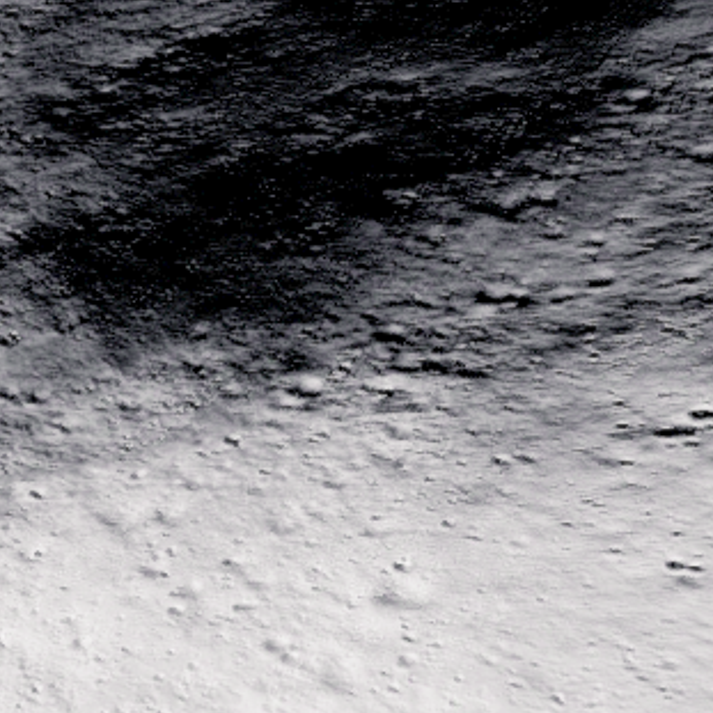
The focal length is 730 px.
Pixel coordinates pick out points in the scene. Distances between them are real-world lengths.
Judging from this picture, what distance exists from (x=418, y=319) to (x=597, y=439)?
1024 cm

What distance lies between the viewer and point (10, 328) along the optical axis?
1489 inches

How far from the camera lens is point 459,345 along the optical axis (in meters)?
31.3

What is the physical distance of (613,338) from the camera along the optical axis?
28.7 m

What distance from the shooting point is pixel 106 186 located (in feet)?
150

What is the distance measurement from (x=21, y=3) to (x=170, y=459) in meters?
64.1

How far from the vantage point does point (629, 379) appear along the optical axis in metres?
26.9

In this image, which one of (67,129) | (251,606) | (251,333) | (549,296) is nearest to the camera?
(251,606)

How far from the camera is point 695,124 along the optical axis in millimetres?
35809

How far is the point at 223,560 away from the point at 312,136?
1139 inches

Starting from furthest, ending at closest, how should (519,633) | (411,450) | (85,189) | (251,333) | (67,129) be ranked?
(67,129) → (85,189) → (251,333) → (411,450) → (519,633)

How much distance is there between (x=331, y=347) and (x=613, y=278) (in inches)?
474

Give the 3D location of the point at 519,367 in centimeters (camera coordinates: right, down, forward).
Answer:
(599, 28, 2926)

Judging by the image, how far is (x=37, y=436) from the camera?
32.6 meters

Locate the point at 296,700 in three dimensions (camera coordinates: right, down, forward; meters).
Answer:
(-1.63, 8.44, 18.99)

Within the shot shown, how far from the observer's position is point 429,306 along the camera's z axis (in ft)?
110

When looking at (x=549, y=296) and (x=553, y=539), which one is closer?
(x=553, y=539)

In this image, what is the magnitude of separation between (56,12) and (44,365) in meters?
48.1

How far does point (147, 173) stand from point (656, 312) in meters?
31.8

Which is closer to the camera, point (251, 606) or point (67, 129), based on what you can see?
point (251, 606)

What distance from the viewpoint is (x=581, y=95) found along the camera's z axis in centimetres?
4062

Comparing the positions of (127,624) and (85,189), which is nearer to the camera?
(127,624)

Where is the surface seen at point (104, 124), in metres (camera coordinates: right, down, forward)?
(-18.58, -17.08, 50.56)
